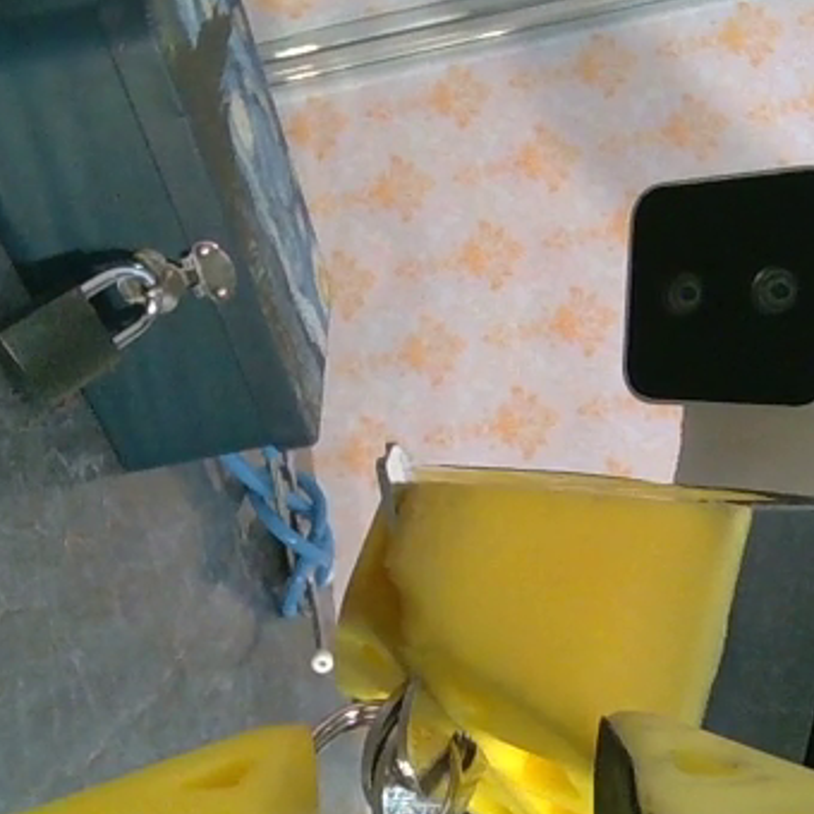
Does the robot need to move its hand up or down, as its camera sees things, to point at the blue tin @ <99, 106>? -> Up.
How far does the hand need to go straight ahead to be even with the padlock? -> Roughly 0.204 metres.
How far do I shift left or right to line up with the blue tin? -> Left: 0.110 metres.
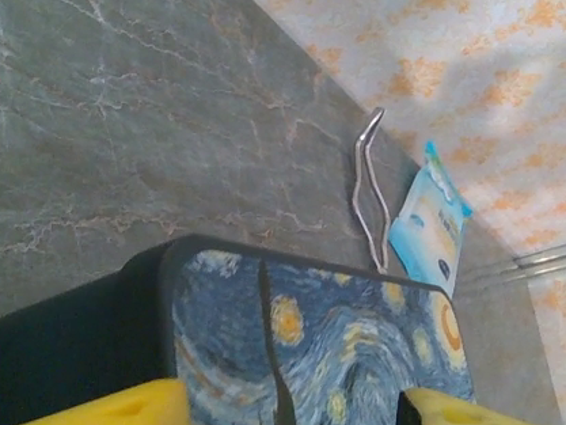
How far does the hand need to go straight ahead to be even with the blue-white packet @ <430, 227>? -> Roughly 0.341 metres.
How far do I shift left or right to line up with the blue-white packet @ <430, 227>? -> Right: 0.116 metres.
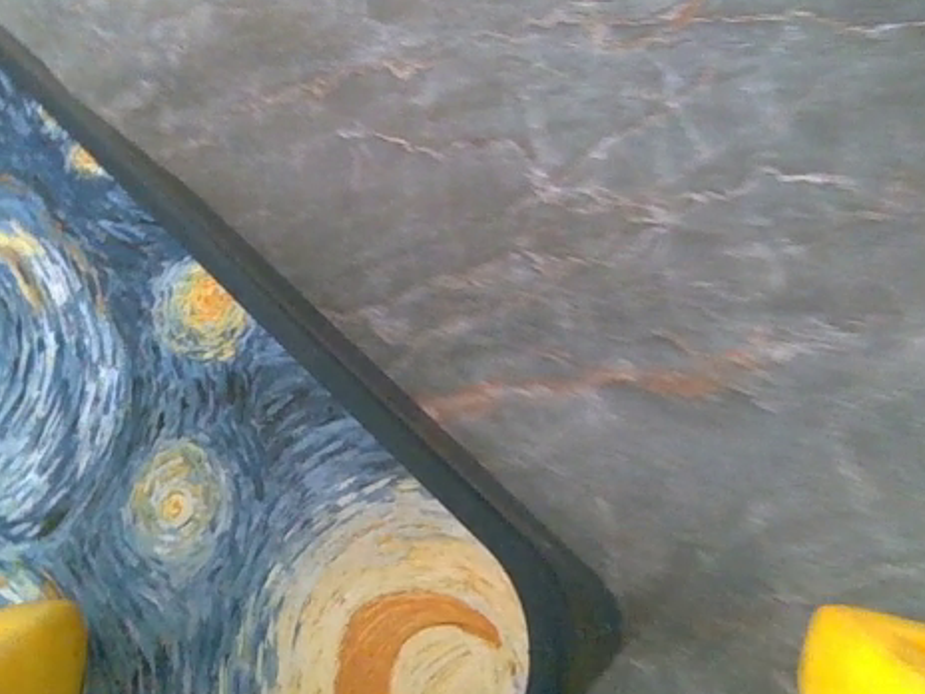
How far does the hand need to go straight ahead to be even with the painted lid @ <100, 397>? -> Roughly 0.026 metres.
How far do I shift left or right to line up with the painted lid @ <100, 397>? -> Left: 0.049 metres.
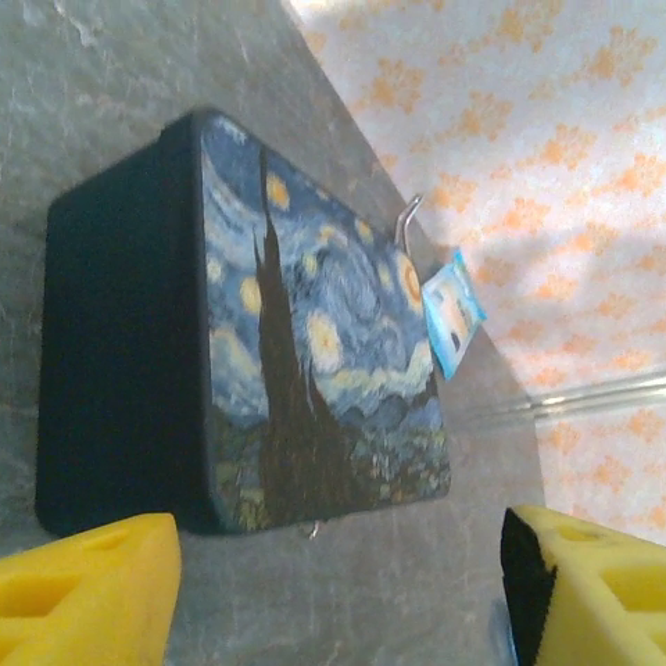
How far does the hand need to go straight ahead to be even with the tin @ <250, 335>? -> Roughly 0.072 metres.
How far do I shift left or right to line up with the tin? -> Left: 0.028 metres.
